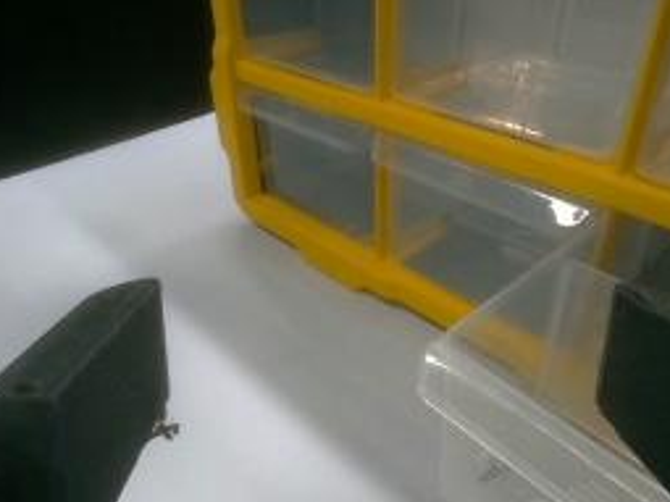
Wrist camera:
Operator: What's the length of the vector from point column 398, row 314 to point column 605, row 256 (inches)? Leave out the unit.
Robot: 5
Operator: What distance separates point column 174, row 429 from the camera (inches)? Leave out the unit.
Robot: 11
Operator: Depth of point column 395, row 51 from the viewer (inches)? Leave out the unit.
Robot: 11
